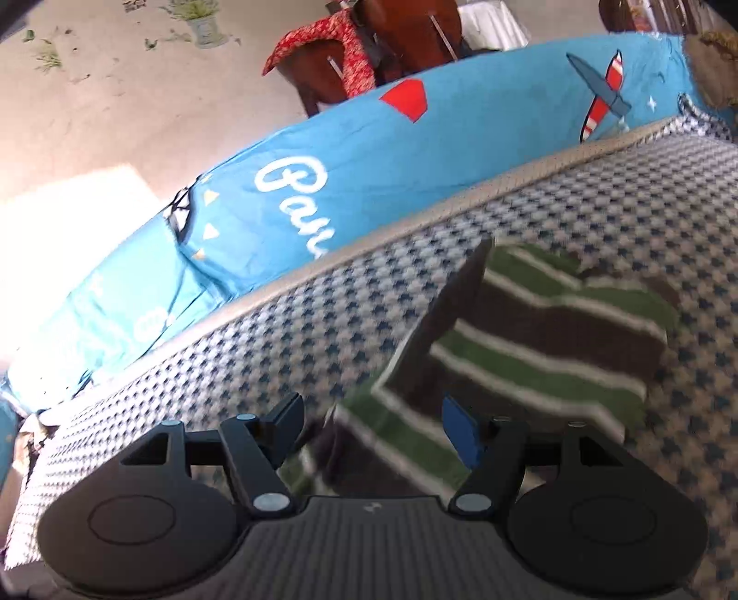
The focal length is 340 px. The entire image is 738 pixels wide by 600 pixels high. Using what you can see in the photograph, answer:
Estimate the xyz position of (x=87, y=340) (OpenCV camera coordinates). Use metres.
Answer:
(-0.486, 0.035, 0.439)

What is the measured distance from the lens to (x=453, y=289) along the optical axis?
0.252 metres

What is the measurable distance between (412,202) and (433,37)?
32.33 inches

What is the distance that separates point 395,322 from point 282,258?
0.197 meters

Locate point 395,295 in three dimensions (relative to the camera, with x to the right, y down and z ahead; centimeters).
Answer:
(2.2, -2.3, 31.5)

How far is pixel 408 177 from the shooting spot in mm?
384

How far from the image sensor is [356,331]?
0.993 ft

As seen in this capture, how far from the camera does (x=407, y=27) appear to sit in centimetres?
76.1

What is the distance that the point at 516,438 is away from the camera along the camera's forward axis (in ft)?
0.260

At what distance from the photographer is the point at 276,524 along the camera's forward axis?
0.164 feet

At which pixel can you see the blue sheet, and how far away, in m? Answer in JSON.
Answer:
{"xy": [369, 153], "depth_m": 0.373}

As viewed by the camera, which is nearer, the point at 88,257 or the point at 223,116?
the point at 88,257

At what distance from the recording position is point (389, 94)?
354 mm

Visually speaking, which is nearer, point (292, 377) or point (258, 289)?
point (292, 377)

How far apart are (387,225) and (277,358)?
0.660 feet

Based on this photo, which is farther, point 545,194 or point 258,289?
point 258,289

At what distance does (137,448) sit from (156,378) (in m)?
0.411

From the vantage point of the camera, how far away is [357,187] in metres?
0.387
